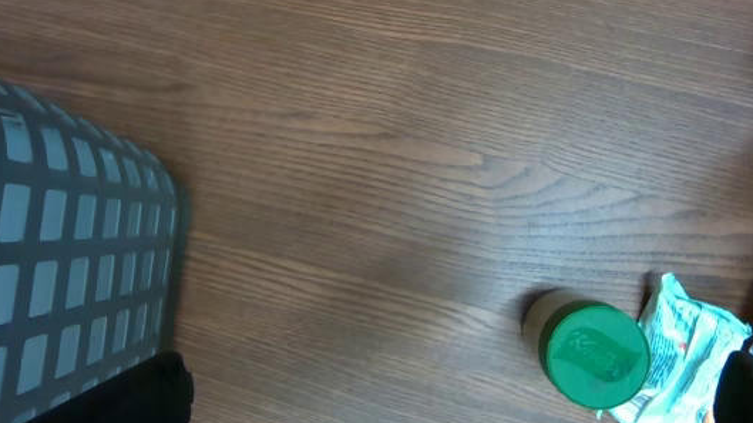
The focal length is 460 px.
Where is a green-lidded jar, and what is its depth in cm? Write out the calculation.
Pixel: (584, 336)
Edges: (563, 392), (607, 304)
Size in the image = sqrt((607 - 563)**2 + (392 - 304)**2) = 98 px
Actual size ~ 6.2 cm
Distance = focal length * actual size / size in the image = 460 * 6.2 / 98 = 29.1 cm
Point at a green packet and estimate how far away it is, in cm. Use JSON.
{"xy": [695, 332], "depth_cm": 33.6}
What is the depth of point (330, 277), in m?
0.383
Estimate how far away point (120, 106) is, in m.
0.395
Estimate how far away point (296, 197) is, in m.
0.387
